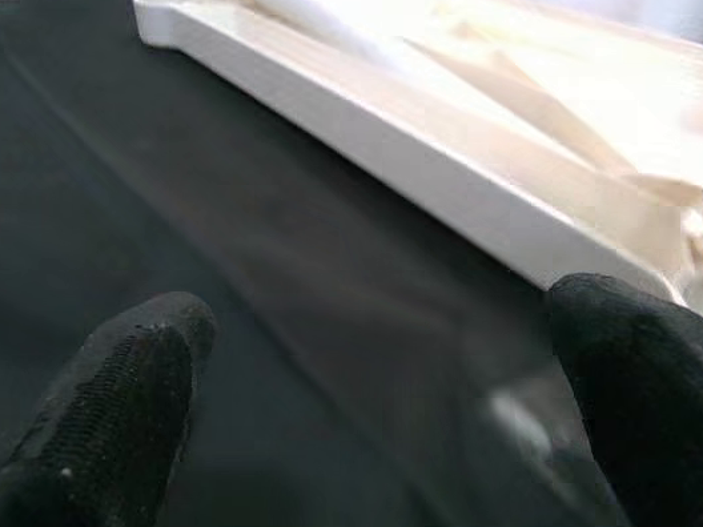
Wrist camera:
Question: So how far is the surface at (135, 205) from the surface at (438, 518)?
Answer: 18.4 cm

Question: how far away is the surface at (424, 469) from the camera in this shot
Answer: 15.7 cm

Question: What's the camera's distance to the surface at (438, 518)?
Answer: 14.5 cm

Question: Range to the surface at (135, 205)?
Answer: 24.5 cm

Question: If I'm looking through this camera, how far away is the surface at (673, 454)?
Answer: 6.9 cm

Question: how far is the surface at (91, 262) from the surface at (223, 141) in real life
Answer: 11.5 cm

Question: I need to know which of the surface at (286, 296) and the surface at (223, 141) is farther from the camera.
Answer: the surface at (223, 141)

